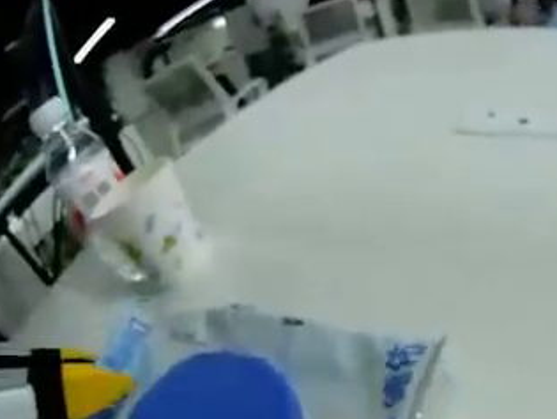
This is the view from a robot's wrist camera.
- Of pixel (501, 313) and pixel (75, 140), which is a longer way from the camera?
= pixel (75, 140)
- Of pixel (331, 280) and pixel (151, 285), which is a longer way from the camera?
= pixel (151, 285)
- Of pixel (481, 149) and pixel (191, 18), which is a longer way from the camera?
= pixel (191, 18)
